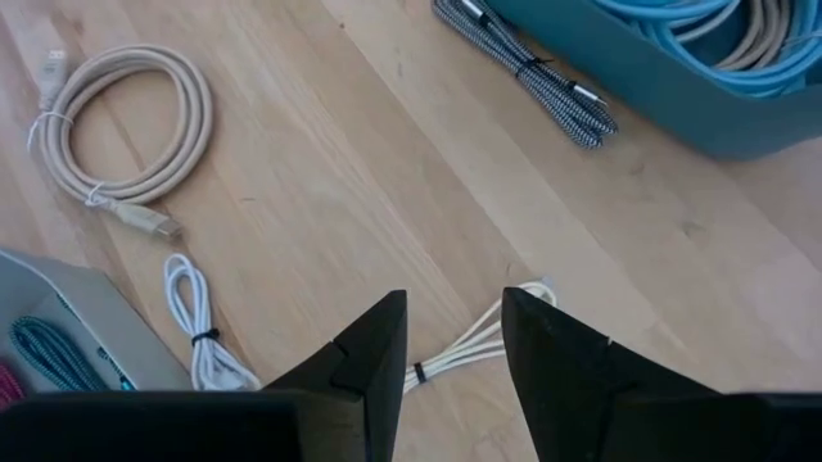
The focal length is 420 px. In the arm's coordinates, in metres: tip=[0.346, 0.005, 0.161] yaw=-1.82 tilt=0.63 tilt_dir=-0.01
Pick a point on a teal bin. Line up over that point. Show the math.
Teal bin: pixel (737, 126)
Spot straight below the gripper: (473, 325)
Offset right in the picture ≈ 0.146 m
Offset up in the picture ≈ 0.101 m
Picture right, in the arm's axes = (cos(yaw), sin(yaw)) = (cos(-1.82), sin(-1.82)) = (-0.247, -0.969)
Picture up, in the arm's axes = (-sin(yaw), cos(yaw)) = (0.969, -0.247)
Move = offset right * picture right + offset up * picture up = 0.146 * (-0.247, -0.969) + 0.101 * (0.969, -0.247) = (0.062, -0.166) m
Target = tip + move = (0.346, 0.005) + (0.062, -0.166) = (0.408, -0.161) m
Distance to move = sqrt(0.062^2 + (-0.166)^2) = 0.177 m
Lined up before the move (within 0.02 m)? 0.177 >= 0.02, so no
